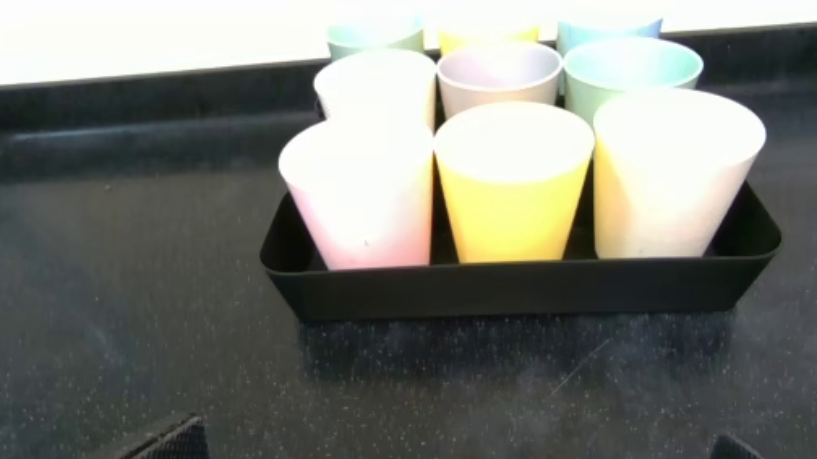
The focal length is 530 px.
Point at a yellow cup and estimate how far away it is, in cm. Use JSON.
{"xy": [514, 145], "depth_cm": 27.5}
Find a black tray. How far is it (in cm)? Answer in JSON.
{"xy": [576, 284], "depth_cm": 26.2}
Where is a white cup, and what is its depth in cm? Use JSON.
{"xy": [680, 138], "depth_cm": 27.2}
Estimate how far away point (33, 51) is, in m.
0.511
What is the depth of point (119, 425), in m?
0.260
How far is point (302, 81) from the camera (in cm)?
46.9
